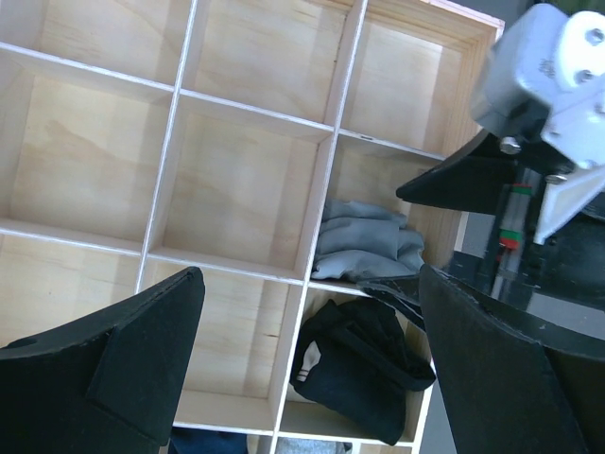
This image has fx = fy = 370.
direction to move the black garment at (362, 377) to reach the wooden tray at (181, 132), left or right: left
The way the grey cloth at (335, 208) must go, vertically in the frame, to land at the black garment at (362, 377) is down.
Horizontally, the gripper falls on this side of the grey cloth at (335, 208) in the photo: left
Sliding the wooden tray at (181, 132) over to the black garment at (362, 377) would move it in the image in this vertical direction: down.
